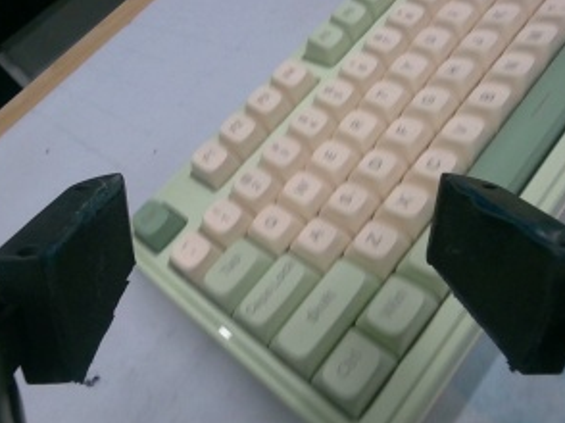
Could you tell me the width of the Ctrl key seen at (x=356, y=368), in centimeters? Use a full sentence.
In reality, the Ctrl key seen at (x=356, y=368) is 1.7 centimeters wide.
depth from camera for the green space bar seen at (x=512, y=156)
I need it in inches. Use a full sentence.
In this image, the depth of the green space bar seen at (x=512, y=156) is roughly 5.8 inches.
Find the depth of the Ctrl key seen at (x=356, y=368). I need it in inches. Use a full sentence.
Relative to the camera, the Ctrl key seen at (x=356, y=368) sits at a depth of 4.9 inches.
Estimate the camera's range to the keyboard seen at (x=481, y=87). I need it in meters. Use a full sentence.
The estimated depth of the keyboard seen at (x=481, y=87) from the camera is 0.166 meters.
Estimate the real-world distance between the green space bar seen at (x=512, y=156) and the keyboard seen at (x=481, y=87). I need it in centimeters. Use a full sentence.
The direct distance between the green space bar seen at (x=512, y=156) and the keyboard seen at (x=481, y=87) works out to 3.6 centimeters.
